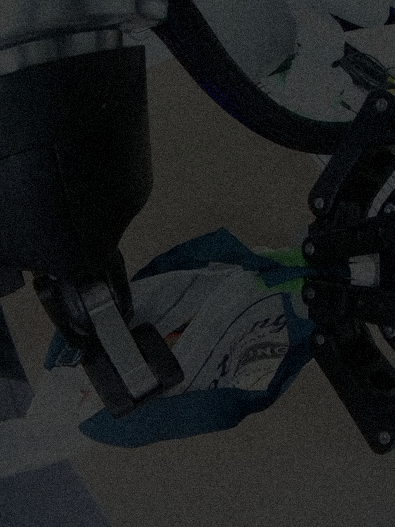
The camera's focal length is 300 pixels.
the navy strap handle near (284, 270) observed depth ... 4.9 inches
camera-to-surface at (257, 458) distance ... 13.6 inches
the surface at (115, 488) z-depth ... 13.3 inches
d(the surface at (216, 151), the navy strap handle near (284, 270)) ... 16.6 inches
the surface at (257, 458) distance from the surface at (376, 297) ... 14.8 inches
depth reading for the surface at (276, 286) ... 5.0 inches
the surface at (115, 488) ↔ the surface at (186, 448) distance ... 5.2 inches
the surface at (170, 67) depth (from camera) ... 22.9 inches
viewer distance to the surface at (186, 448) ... 14.1 inches
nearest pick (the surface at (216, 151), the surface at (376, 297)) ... The surface at (376, 297)
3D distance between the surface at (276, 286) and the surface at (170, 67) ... 25.8 inches
